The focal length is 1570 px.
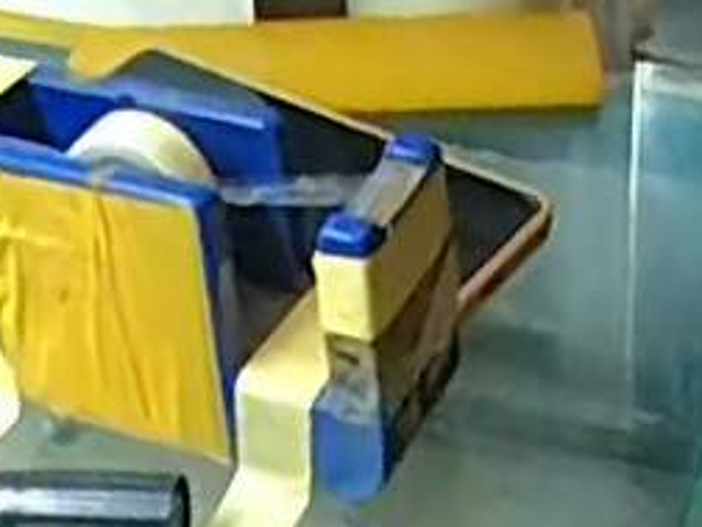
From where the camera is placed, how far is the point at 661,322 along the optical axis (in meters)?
0.621

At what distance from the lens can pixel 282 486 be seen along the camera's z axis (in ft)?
1.278

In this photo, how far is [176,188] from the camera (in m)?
0.358

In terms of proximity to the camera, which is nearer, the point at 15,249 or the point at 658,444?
the point at 15,249

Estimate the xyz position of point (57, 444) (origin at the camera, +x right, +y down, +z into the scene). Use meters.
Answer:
(-0.079, 0.049, 0.420)

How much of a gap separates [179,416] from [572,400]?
30.3cm

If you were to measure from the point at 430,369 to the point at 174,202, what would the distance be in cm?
7.6

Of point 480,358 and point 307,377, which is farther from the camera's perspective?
point 480,358

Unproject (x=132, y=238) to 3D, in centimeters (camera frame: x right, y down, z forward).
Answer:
(-5.1, -0.6, 36.7)

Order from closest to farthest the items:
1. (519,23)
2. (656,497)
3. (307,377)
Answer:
(307,377) < (519,23) < (656,497)

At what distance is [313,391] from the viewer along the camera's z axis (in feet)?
1.225

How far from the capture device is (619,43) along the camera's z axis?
568 millimetres

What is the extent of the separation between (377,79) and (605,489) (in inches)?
7.29

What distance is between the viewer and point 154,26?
58.7cm

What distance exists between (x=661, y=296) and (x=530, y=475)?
0.286 ft

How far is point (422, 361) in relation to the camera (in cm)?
37.9

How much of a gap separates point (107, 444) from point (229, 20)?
22.0cm

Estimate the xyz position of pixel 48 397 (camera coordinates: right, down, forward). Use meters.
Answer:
(-0.080, 0.035, 0.413)

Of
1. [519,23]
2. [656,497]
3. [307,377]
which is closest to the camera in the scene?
[307,377]

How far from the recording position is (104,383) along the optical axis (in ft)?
1.307

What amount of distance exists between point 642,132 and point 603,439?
15.0 cm

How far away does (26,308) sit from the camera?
39.8cm
